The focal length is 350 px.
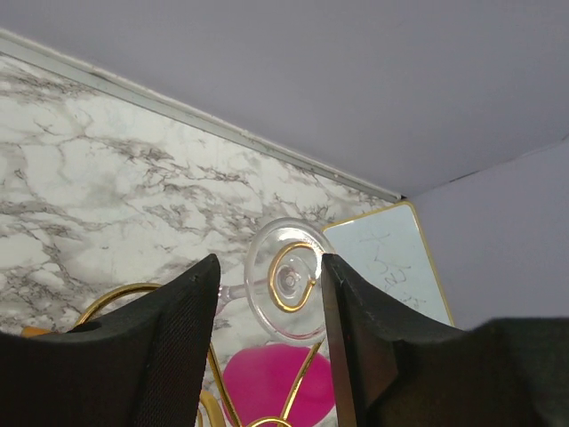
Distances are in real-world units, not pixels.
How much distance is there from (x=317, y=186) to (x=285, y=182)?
0.306ft

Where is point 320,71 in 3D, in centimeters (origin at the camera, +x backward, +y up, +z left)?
(-54.3, 22.9, -5.1)

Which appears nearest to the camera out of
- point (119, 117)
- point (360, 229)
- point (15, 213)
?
point (15, 213)

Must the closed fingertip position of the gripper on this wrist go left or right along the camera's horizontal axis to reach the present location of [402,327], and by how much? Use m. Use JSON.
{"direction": "right", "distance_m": 0.031}

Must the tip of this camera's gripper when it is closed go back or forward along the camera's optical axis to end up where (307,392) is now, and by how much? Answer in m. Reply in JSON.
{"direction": "forward", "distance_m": 0.131}

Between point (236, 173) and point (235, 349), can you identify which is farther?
point (236, 173)

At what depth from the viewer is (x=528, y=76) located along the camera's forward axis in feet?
1.845

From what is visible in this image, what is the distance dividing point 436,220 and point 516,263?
0.736 ft

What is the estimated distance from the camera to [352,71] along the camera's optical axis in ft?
1.787

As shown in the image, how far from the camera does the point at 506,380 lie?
0.109 feet

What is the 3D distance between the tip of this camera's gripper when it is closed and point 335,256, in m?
0.028

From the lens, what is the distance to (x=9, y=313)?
0.370m

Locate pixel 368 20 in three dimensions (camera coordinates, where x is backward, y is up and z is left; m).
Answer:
(-0.456, 0.261, -0.106)

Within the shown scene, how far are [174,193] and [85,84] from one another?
198mm

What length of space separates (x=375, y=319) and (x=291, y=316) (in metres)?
0.108

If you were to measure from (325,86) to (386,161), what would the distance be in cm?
31.2

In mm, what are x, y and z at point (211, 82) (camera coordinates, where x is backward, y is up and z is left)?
(-557, 218, 123)

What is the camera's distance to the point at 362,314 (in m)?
0.083

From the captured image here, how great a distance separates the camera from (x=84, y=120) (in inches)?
18.90

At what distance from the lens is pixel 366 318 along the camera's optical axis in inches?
3.13

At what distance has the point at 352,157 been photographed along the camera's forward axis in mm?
800

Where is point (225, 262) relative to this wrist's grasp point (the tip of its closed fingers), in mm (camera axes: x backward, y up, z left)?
(-413, -53, 93)

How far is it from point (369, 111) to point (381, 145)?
129 mm

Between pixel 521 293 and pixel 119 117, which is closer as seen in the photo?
pixel 119 117

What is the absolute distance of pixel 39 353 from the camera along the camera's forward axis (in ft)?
0.142

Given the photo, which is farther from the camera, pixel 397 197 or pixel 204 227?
pixel 397 197

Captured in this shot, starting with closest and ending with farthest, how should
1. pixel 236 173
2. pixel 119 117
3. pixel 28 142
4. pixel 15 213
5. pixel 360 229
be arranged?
1. pixel 15 213
2. pixel 28 142
3. pixel 119 117
4. pixel 236 173
5. pixel 360 229
